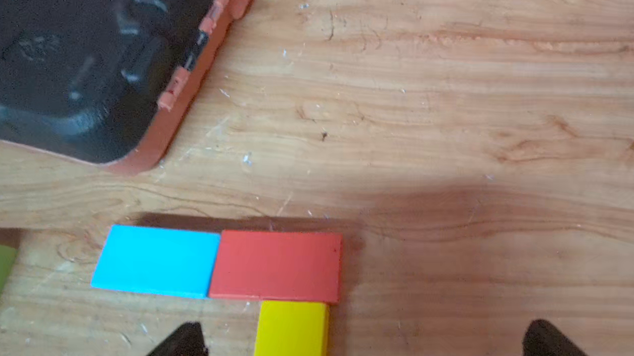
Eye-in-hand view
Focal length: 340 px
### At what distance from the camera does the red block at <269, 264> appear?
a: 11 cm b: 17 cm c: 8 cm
b

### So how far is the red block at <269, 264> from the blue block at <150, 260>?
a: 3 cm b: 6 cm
b

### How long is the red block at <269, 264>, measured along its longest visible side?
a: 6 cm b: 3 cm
a

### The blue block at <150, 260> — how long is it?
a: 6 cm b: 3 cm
a

